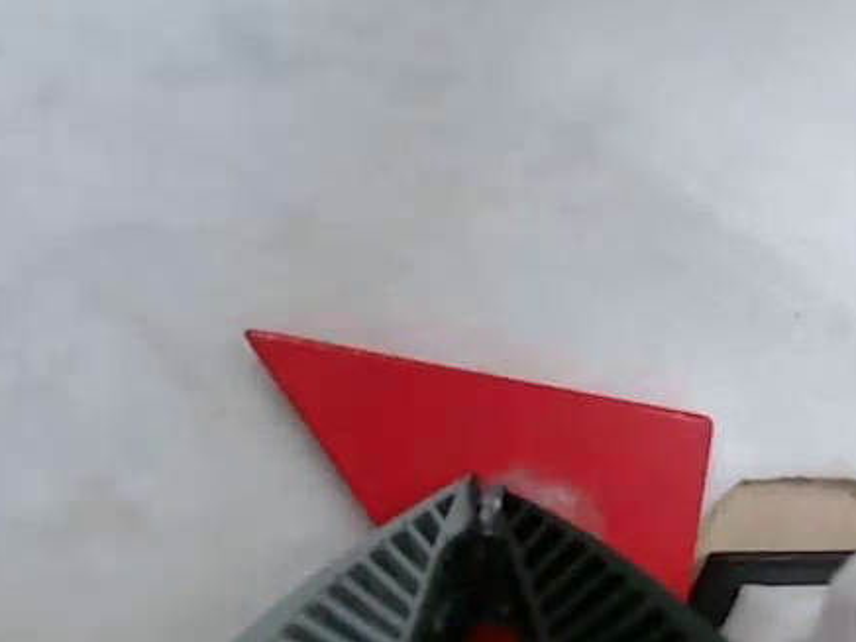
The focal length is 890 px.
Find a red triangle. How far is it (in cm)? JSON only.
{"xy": [403, 427], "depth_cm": 12.4}
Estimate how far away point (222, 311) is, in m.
0.123
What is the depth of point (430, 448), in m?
0.124
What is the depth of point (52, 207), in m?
0.120
